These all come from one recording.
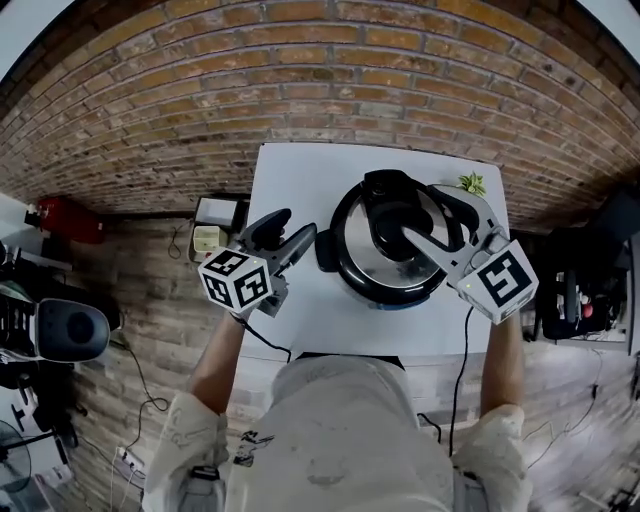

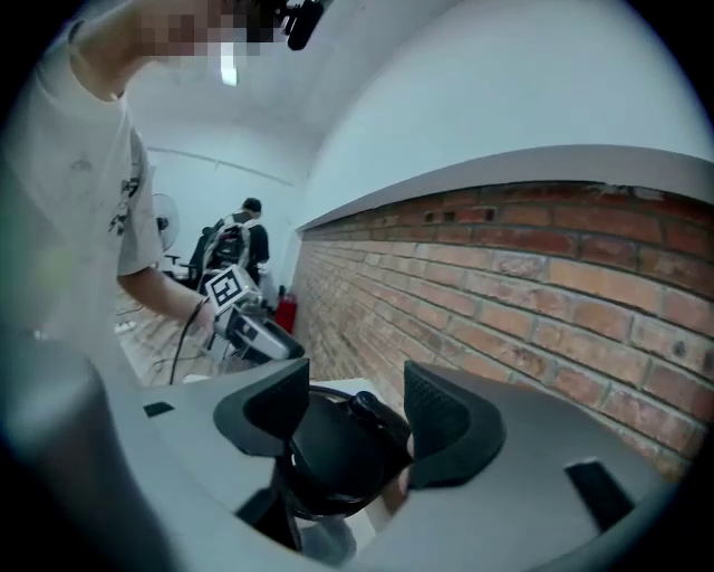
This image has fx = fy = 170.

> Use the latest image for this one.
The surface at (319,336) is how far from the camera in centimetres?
about 109.3 cm
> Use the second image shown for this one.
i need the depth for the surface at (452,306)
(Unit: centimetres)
about 38.3 cm
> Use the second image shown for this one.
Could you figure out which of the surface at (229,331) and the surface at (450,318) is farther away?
the surface at (450,318)
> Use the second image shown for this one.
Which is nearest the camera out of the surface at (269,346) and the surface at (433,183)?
the surface at (269,346)
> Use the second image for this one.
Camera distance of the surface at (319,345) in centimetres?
about 106.9 cm
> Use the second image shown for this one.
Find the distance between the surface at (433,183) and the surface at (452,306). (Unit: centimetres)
about 32.5 cm
